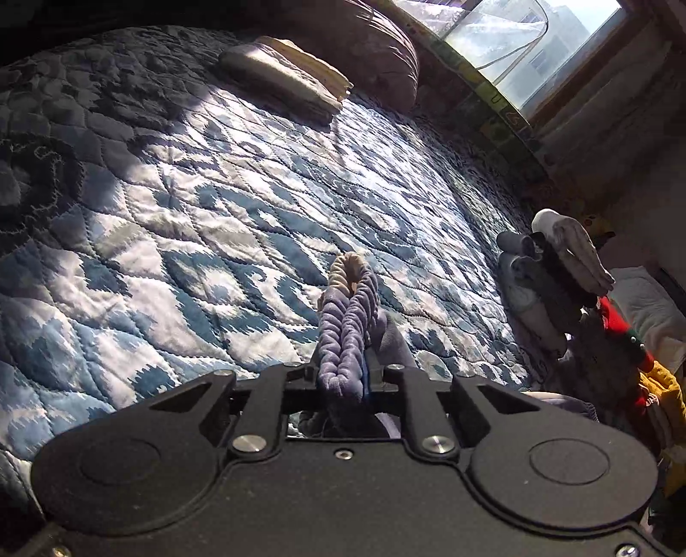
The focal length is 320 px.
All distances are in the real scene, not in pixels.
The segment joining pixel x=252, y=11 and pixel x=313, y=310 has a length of 121 centimetres.
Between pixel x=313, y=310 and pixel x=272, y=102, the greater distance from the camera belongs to pixel x=272, y=102.
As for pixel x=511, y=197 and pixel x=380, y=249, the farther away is pixel x=511, y=197.
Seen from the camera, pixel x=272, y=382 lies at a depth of 9 centimetres.
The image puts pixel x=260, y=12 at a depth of 85 centimetres.
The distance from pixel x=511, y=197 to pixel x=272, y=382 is 187 centimetres.
